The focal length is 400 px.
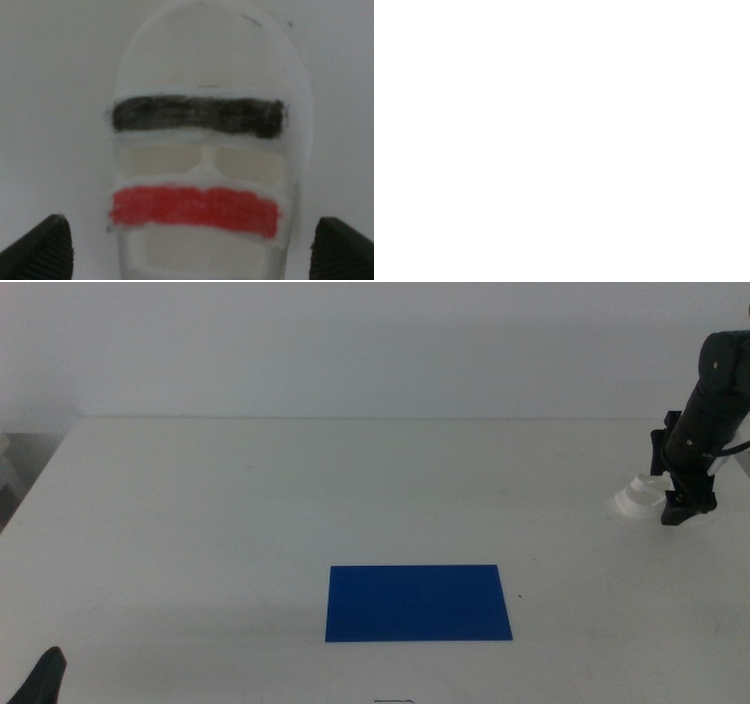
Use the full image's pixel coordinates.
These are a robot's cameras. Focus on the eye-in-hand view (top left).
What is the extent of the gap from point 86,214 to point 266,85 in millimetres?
87

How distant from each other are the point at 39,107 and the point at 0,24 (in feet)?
0.11

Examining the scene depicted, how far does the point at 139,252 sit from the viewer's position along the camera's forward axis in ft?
0.44

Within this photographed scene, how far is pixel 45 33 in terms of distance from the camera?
14.2 cm

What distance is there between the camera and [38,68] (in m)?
0.15

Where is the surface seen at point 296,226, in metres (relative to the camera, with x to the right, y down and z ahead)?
(0.039, 0.031, 0.144)

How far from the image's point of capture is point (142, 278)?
0.13 meters

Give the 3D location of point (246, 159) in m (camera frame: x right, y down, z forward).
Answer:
(0.019, 0.006, 0.127)

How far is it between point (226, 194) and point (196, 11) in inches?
2.29

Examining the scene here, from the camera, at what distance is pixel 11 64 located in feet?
0.49

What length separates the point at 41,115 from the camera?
0.15 meters

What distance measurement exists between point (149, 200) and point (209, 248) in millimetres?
24

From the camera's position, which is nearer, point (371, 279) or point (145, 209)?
point (371, 279)

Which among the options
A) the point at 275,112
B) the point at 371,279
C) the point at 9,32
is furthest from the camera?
the point at 9,32

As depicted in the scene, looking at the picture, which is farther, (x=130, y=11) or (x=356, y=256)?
(x=130, y=11)

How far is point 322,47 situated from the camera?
0.13 m

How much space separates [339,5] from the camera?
12.2cm
